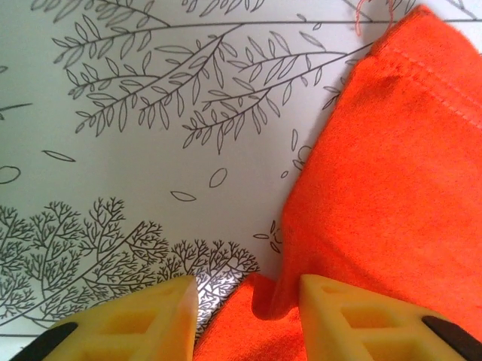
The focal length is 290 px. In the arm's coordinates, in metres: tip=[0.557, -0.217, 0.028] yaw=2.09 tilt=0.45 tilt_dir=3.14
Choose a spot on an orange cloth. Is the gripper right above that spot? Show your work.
Orange cloth: pixel (382, 212)
Going straight down, the gripper lands at: (245, 282)
Gap right in the picture ≈ 0.050 m
Gap up in the picture ≈ 0.022 m
Picture right, in the arm's axes = (cos(yaw), sin(yaw)) = (cos(2.09), sin(2.09)) = (-0.496, 0.868)
Picture up, in the arm's axes = (-sin(yaw), cos(yaw)) = (-0.868, -0.496)
Move = gap right × picture right + gap up × picture up = 0.050 × (-0.496, 0.868) + 0.022 × (-0.868, -0.496) = (-0.044, 0.032) m
New position = tip + move = (0.557, -0.217) + (-0.044, 0.032) = (0.513, -0.185) m
Distance to move = √((-0.044)² + 0.032²) = 0.054 m
Lined up (within 0.02 m)? 0.054 ≥ 0.02, so no
